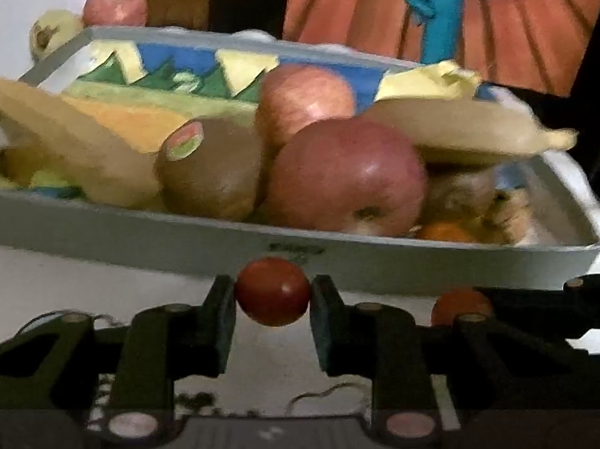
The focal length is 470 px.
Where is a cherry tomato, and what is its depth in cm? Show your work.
Pixel: (273, 288)
Edges: (272, 257), (272, 326)
Size in the image = 326 - 257 = 69 px
Real size ≈ 2.3 cm
Distance = focal length * real size / size in the image = 470 * 2.3 / 69 = 15.7 cm
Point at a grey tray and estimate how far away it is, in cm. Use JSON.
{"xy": [180, 244], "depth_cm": 19.6}
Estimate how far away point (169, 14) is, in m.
0.512
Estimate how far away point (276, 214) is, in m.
0.202
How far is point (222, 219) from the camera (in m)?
0.211
